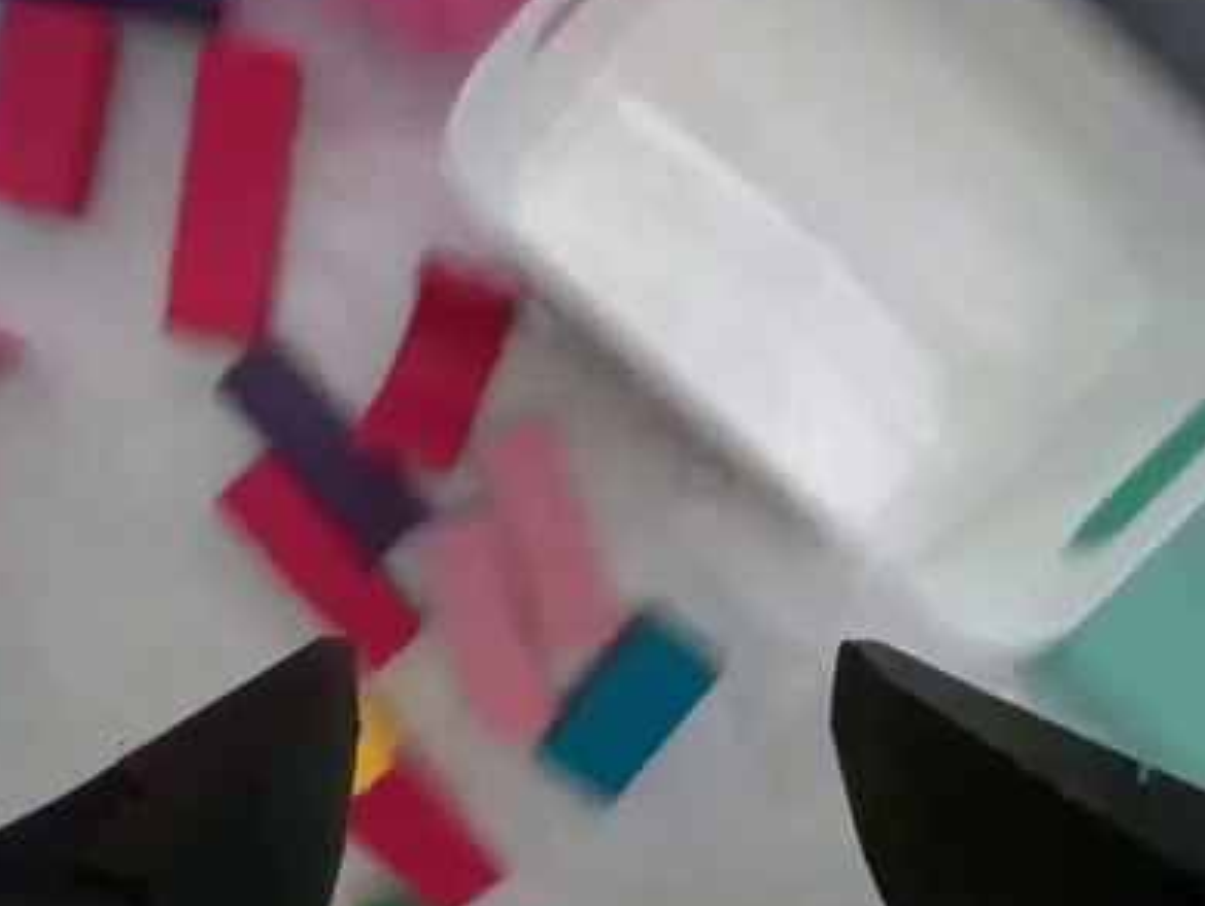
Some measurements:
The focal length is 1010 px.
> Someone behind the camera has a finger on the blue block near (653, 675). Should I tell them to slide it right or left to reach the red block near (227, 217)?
left
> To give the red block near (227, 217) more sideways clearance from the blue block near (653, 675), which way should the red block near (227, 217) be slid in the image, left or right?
left
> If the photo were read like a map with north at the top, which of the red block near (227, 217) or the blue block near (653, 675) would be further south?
the blue block
